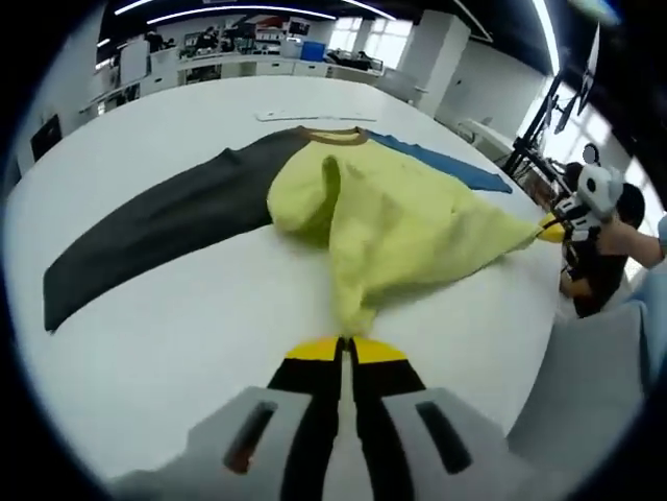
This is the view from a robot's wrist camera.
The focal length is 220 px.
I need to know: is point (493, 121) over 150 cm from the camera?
Yes
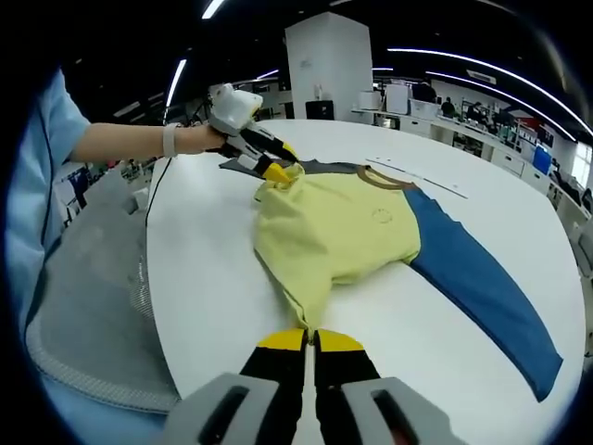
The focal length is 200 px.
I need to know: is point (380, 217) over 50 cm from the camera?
No
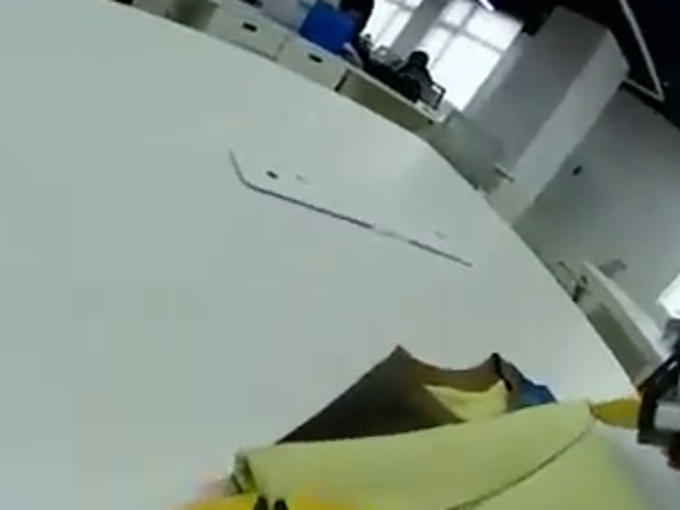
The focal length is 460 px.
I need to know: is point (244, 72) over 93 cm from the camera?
No
